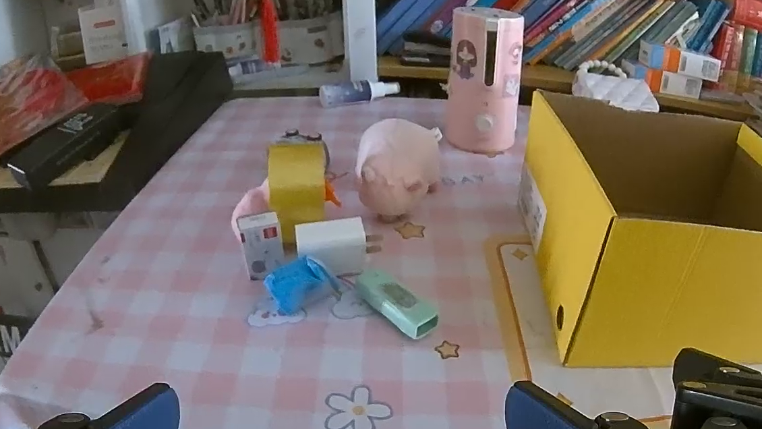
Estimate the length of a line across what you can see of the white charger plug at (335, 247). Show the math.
True size ≈ 5.4 cm
Endpoints: (297, 252), (368, 243)
Apparent size = sqrt((368 - 297)^2 + (252 - 243)^2) = 72 px
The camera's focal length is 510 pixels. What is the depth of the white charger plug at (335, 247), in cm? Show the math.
Depth = focal length * true size / apparent size = 510 * 5.4 / 72 = 38.2 cm
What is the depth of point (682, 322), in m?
0.280
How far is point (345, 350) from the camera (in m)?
0.341
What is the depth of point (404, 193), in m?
0.433
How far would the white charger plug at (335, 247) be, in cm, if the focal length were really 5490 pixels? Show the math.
Depth = focal length * true size / apparent size = 5490 * 5.4 / 72 = 411.8 cm
